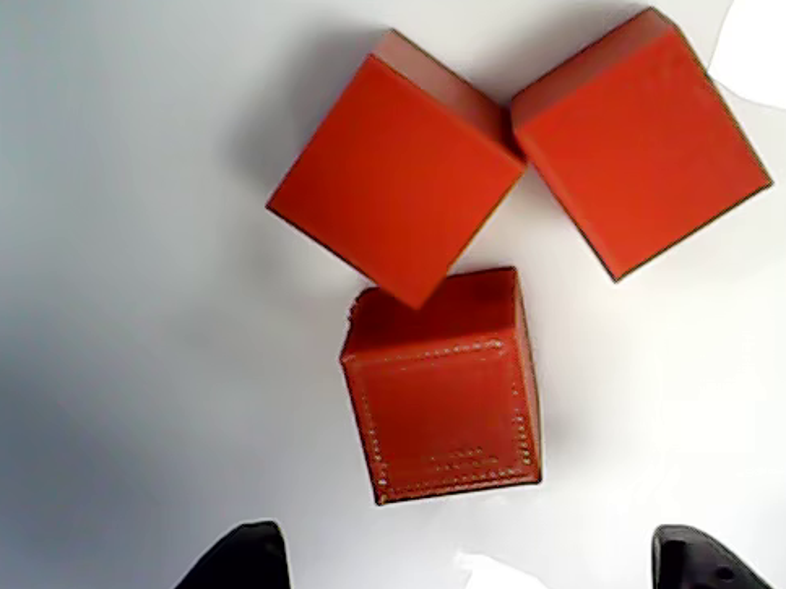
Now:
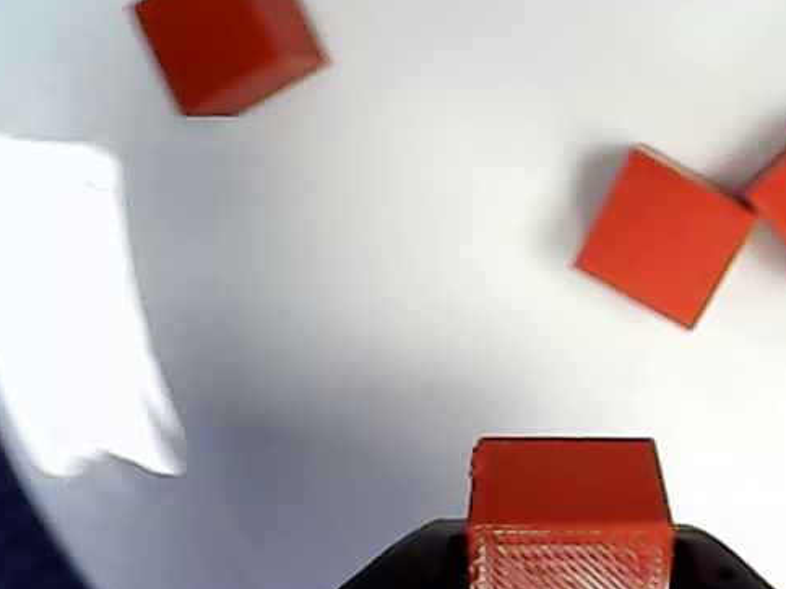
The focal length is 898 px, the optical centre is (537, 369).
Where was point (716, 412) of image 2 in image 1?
hidden
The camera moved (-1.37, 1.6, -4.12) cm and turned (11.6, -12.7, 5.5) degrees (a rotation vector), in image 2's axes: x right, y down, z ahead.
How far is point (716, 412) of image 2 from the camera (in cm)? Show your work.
Same point in image 1: hidden, so can't triangulate
Estimated depth: about 16.9 cm
